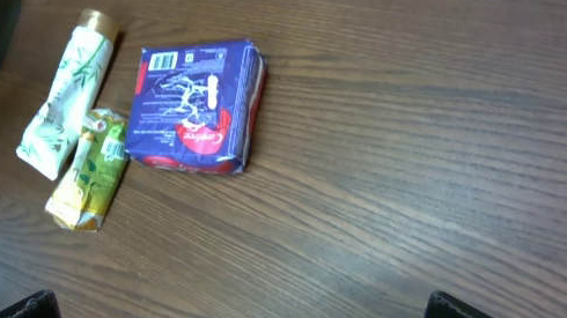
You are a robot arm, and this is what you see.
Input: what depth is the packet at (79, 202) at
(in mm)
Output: 404
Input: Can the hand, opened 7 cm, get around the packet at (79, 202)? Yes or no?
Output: yes
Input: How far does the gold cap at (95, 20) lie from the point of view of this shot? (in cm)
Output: 45.0
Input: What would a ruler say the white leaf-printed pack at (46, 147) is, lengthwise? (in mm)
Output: 201
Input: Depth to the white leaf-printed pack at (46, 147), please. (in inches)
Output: 17.1
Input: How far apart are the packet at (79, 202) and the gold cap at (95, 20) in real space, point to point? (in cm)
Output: 22.1
